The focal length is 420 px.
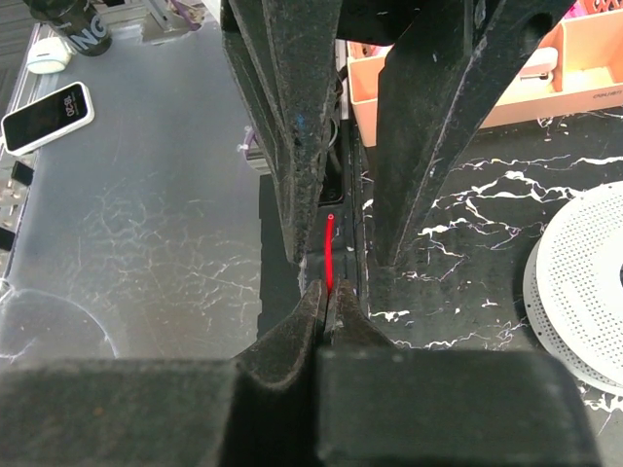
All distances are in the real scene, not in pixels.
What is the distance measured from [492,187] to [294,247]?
420 mm

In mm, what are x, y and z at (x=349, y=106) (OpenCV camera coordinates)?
(54, -175, 580)

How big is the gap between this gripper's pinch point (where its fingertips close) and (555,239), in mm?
322

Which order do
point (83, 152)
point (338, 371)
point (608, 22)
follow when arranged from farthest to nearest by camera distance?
1. point (83, 152)
2. point (608, 22)
3. point (338, 371)

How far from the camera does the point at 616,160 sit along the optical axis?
455 mm

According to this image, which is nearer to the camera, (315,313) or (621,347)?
(315,313)

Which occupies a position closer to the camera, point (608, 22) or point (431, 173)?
point (431, 173)

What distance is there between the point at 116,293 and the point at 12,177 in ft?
0.895

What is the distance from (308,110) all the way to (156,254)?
52.0cm

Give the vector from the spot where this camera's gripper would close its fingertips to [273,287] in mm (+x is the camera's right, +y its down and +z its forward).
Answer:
(-51, 45, 362)

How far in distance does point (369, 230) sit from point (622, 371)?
0.288m

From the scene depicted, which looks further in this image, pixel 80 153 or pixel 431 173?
pixel 80 153

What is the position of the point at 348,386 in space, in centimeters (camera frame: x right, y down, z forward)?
(0.3, 1.2, 3.2)

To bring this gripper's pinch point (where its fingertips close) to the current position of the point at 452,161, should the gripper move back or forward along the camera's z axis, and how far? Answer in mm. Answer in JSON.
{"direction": "back", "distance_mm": 33}

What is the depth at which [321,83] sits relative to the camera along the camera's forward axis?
0.097 m

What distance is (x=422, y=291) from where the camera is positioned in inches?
18.17

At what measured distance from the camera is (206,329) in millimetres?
515

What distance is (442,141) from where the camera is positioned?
0.365ft

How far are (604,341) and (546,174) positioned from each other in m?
0.213

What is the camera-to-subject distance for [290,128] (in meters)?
0.104

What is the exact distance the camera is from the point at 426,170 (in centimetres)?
11.7

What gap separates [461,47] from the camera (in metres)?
0.097

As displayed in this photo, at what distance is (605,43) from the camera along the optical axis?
0.463 m

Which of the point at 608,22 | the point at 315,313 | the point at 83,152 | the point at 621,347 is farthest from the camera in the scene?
the point at 83,152

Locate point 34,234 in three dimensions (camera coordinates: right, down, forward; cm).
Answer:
(-39.9, 0.2, 64.7)

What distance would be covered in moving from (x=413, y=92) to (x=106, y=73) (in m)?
0.755

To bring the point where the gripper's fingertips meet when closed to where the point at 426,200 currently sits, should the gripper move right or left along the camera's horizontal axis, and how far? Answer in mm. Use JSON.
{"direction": "right", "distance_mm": 28}
